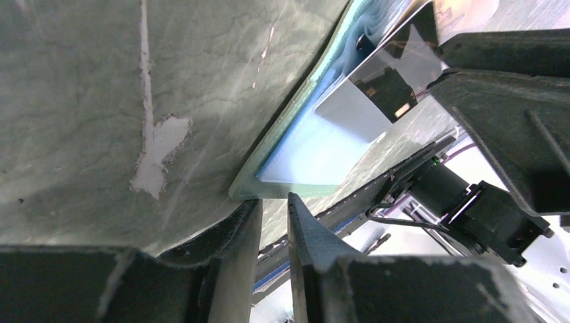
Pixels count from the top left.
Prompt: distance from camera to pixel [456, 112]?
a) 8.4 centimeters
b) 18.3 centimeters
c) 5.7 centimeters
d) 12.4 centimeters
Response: d) 12.4 centimeters

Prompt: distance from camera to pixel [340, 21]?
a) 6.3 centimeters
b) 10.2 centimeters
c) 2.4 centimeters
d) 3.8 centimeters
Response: b) 10.2 centimeters

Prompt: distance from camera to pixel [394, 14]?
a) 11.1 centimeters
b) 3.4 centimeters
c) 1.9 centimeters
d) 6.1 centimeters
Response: a) 11.1 centimeters

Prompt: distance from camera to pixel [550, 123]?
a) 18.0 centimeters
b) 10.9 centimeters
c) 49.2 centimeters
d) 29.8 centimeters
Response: b) 10.9 centimeters

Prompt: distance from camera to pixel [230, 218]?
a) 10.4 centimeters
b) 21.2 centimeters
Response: a) 10.4 centimeters

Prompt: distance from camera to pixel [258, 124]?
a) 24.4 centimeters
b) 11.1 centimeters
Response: b) 11.1 centimeters

